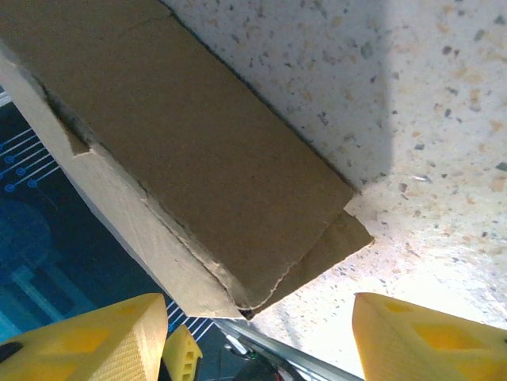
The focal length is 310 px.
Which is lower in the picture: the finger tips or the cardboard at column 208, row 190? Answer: the finger tips
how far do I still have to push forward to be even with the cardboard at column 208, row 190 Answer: 1.0 cm
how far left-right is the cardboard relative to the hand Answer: left: 1.4 cm
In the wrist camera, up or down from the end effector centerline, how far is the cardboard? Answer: up: 3.5 cm
